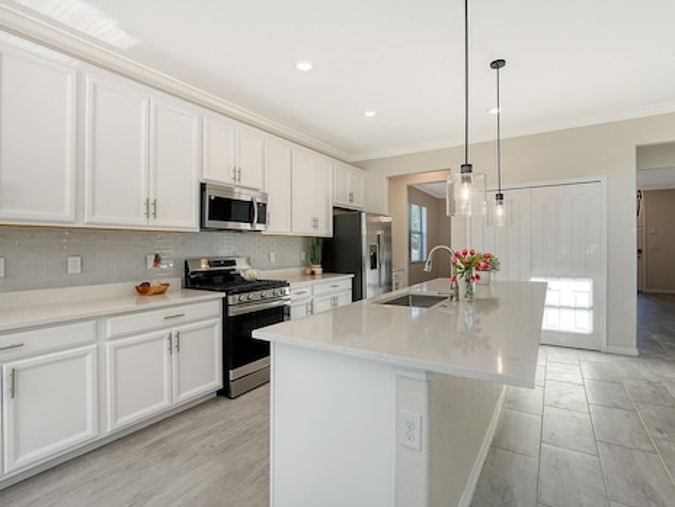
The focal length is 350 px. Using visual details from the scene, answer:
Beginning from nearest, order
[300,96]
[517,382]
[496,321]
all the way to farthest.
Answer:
[517,382]
[496,321]
[300,96]

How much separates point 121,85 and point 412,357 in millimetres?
2664

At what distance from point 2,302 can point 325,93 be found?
2.85 metres

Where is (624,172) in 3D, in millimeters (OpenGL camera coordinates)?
(3153, 886, -3856)

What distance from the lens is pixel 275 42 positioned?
2462 mm

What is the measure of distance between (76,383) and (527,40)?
3587mm

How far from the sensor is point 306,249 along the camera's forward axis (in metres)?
4.80

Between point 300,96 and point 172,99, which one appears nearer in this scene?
point 172,99

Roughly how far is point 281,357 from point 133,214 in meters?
1.75

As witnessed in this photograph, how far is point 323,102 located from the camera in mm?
3489

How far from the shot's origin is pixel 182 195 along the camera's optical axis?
9.42 feet

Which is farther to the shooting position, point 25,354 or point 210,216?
point 210,216

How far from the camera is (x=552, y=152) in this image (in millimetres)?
4195

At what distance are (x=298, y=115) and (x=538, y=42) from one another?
2.27 m

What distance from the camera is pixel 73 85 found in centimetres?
223

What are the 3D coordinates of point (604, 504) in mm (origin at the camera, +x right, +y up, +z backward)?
(1301, -1222, -1721)

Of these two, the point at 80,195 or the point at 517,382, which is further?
the point at 80,195

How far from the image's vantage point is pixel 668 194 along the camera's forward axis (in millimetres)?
8363

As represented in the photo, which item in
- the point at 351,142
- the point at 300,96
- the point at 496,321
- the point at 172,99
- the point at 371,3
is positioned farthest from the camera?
the point at 351,142

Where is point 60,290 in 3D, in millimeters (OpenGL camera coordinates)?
(-1876, -251, -2418)

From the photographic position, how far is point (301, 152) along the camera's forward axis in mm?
4190

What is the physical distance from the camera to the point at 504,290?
289 cm

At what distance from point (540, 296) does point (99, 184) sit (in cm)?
316
